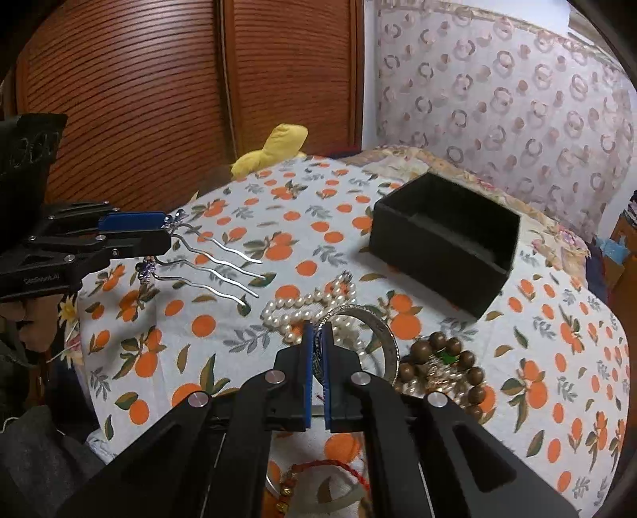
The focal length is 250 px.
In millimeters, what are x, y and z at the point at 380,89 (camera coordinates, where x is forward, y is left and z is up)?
(1728, -568, 1614)

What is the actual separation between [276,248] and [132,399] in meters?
0.201

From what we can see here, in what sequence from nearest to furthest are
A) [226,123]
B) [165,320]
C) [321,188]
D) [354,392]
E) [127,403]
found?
[354,392], [127,403], [165,320], [321,188], [226,123]

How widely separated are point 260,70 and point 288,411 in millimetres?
974

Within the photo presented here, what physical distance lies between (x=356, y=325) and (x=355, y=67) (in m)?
1.328

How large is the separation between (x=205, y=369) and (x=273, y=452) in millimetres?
78

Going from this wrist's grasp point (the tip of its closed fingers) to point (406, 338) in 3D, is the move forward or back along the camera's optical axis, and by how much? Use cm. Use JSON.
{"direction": "forward", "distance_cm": 4.5}

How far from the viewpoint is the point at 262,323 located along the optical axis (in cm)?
18.8

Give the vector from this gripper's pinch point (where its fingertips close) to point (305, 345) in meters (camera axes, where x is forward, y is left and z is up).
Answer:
(-0.032, 0.006, 0.005)

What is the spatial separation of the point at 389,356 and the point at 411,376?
0.80 inches

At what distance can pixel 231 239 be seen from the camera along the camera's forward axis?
0.876 ft

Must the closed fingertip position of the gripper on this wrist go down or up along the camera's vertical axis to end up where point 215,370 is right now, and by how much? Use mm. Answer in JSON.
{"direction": "down", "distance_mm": 38}

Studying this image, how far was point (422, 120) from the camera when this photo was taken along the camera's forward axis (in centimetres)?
166.7

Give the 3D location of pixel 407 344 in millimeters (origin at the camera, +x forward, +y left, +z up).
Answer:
(170, -68, -57)

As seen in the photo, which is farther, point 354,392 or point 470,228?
point 470,228

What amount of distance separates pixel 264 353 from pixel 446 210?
0.848ft

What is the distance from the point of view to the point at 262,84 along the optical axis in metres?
0.693

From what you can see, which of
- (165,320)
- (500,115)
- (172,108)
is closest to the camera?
(165,320)

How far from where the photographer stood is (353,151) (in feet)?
4.026

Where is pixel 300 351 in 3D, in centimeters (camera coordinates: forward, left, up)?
(9.5, 0.7, -3.3)

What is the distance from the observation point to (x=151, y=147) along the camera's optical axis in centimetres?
56.6

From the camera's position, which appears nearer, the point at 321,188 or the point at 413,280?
the point at 413,280

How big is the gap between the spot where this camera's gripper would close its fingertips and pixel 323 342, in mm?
26

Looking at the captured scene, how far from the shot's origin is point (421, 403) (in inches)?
2.61

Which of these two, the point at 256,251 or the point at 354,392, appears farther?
the point at 256,251

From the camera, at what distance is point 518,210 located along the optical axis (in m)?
0.883

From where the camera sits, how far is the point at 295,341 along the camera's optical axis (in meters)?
0.177
